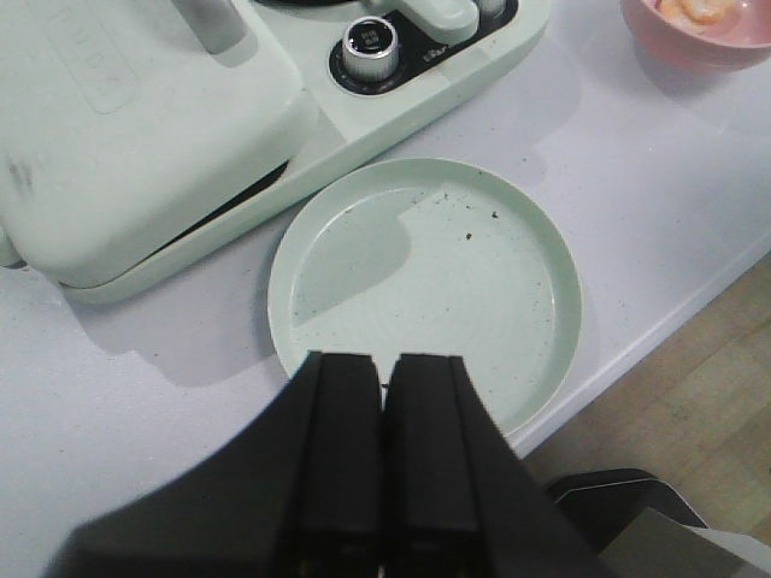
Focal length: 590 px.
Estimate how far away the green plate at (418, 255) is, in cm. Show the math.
Physical span ≈ 18.3 cm
Edge pixels: (281, 243), (580, 324)
Apparent span = √((580 − 281)² + (324 − 243)²) = 310 px
Distance from the camera = focal length × physical span ÷ apparent span = 590 × 18.3 ÷ 310 = 34.8 cm
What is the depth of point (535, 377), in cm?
34.2
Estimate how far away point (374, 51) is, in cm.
34.2
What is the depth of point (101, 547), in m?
0.06
